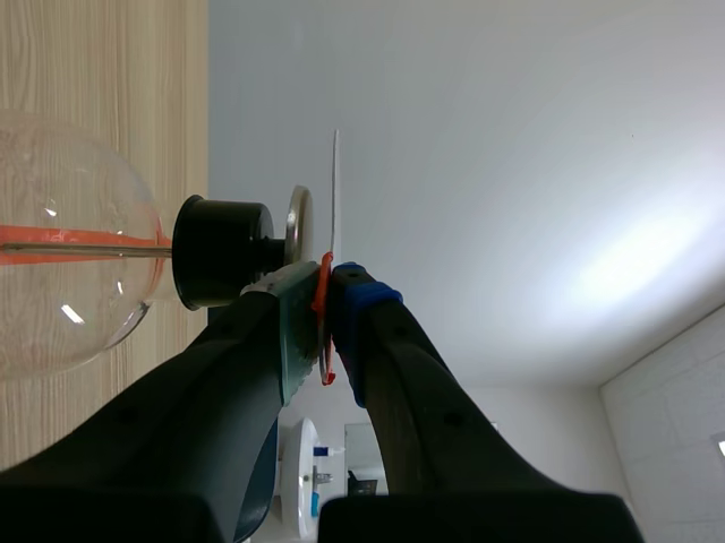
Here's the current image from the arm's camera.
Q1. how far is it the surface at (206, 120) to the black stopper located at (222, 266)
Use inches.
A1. 17 inches.

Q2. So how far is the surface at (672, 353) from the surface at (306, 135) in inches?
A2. 83 inches.

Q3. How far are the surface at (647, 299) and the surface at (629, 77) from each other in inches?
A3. 46 inches.

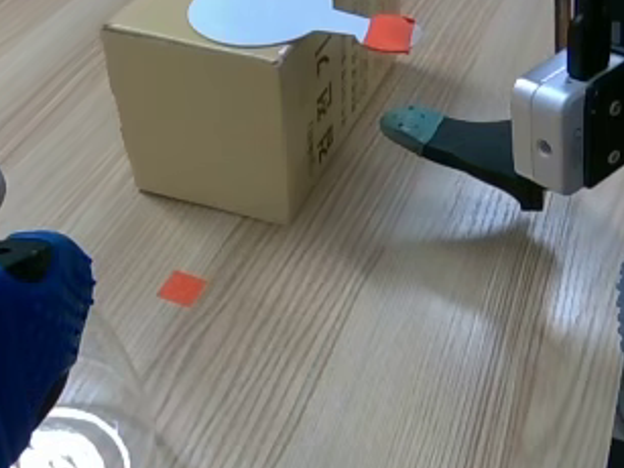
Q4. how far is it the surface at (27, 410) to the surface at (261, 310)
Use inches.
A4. 11 inches.

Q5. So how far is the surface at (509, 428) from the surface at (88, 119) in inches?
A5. 12 inches.

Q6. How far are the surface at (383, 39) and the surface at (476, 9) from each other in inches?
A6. 9 inches.

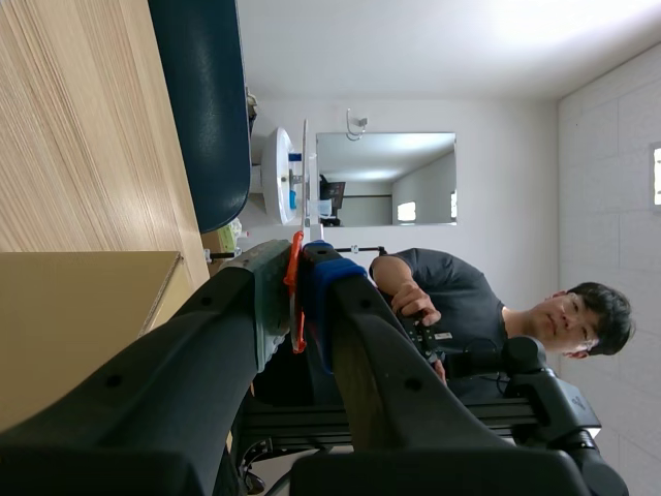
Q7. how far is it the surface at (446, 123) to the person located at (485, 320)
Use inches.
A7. 76 inches.

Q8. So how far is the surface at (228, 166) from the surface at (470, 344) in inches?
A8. 31 inches.

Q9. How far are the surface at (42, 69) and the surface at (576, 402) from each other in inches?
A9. 41 inches.

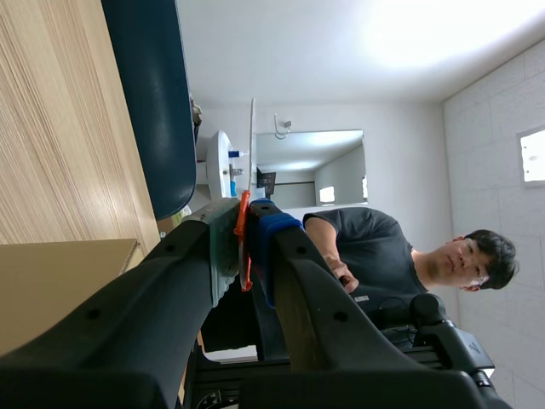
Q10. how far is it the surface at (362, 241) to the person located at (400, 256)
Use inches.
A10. 6 inches.

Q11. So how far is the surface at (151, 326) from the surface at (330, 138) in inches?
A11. 114 inches.

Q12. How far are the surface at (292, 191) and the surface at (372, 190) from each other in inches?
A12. 37 inches.

